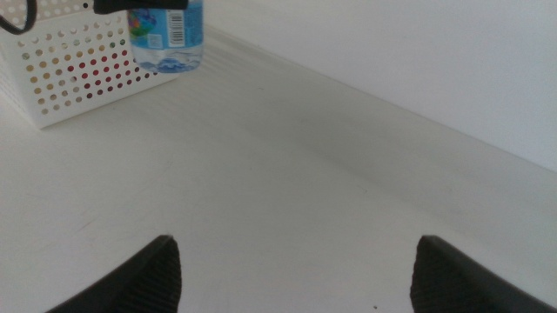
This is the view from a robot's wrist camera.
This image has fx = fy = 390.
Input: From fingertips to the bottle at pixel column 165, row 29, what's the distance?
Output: 27.1 cm.
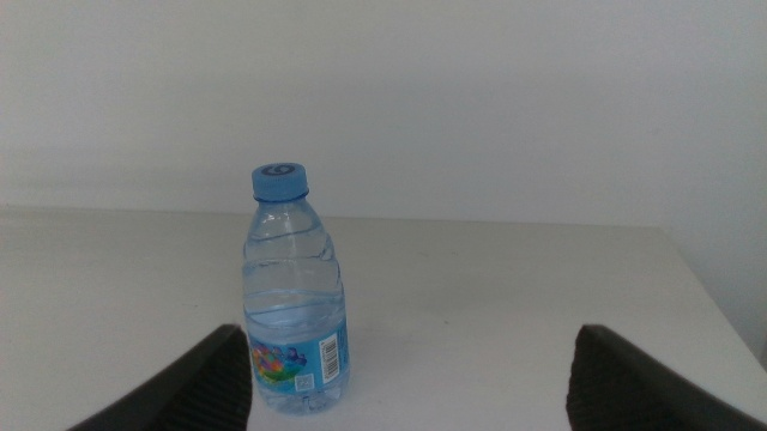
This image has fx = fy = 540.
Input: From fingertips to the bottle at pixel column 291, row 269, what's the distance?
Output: 21.1 cm.
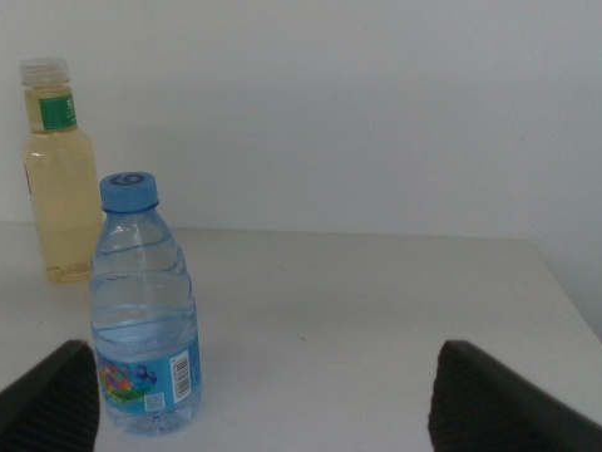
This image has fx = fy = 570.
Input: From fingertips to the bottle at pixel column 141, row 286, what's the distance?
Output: 21.1 cm.
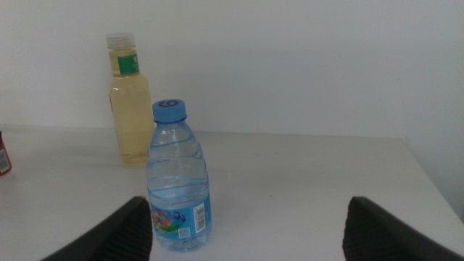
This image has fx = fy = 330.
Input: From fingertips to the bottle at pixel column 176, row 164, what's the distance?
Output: 20.9 cm.
